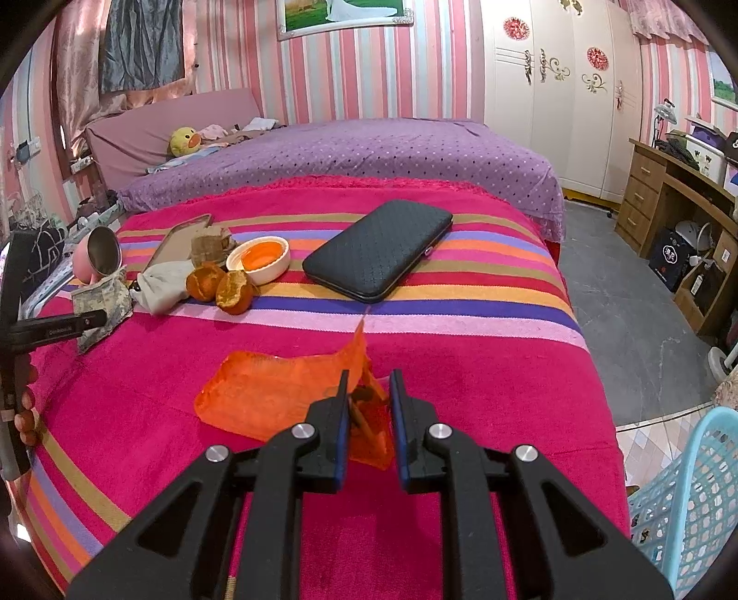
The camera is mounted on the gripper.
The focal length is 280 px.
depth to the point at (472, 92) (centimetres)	201.8
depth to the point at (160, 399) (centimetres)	14.5
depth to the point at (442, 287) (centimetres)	21.6
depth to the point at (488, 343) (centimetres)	17.1
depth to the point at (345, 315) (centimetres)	20.0
